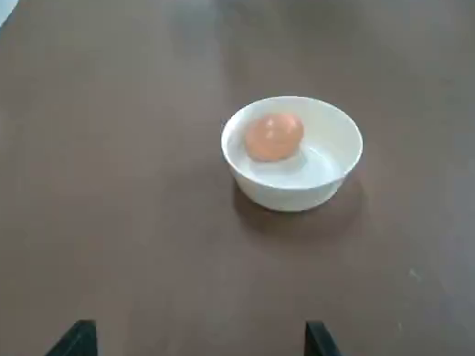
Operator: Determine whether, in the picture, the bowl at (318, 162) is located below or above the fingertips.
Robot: The bowl at (318, 162) appears above the fingertips in the picture.
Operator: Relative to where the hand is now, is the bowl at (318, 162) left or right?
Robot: I'd say right.
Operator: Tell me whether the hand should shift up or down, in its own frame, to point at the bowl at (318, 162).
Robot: Go up.
